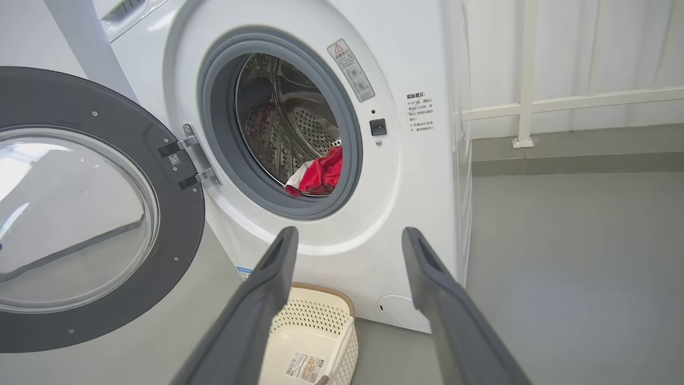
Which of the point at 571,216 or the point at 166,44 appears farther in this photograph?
the point at 571,216

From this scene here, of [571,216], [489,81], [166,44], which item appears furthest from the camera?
[489,81]

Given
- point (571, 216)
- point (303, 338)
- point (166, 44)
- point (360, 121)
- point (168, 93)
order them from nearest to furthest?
1. point (360, 121)
2. point (166, 44)
3. point (168, 93)
4. point (303, 338)
5. point (571, 216)

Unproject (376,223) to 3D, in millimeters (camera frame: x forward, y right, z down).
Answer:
(429, 59, 55)

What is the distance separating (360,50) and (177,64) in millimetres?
335

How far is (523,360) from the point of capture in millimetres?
438

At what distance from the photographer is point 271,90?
689mm

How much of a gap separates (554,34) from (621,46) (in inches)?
7.46

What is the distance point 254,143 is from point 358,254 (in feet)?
1.141

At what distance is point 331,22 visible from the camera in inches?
12.00

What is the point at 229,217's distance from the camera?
58.0cm

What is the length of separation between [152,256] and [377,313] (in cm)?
45.2

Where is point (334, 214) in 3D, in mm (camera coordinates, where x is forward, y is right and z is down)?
(475, -12, 45)

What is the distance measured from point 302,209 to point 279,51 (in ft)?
0.898

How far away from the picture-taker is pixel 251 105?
61.1 cm

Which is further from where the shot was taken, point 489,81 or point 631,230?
point 489,81

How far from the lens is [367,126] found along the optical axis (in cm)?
35.8

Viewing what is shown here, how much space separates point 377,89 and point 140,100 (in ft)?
1.531

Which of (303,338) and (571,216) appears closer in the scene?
(303,338)

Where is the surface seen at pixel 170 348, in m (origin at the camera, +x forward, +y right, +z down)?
(0.658, -0.445, 0.417)

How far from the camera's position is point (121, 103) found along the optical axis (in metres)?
0.411

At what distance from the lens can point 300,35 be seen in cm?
32.9

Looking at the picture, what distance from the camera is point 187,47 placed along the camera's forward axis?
16.19 inches
